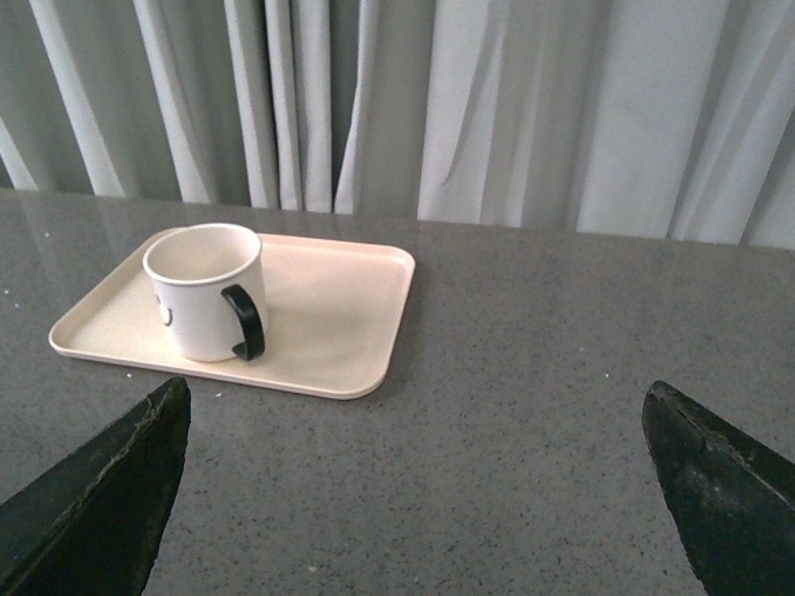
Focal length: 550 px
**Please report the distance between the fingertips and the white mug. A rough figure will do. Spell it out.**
forty-three centimetres

